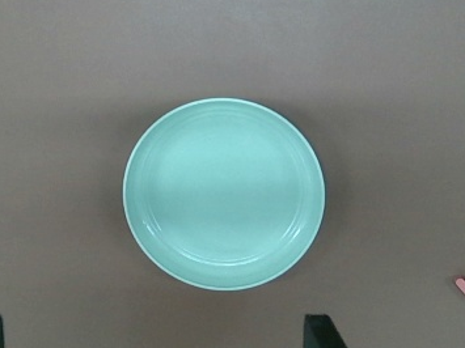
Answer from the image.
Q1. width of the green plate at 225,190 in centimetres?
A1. Around 19.6 centimetres across.

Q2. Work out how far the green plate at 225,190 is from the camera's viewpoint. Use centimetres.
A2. I'd say 52.2 centimetres.

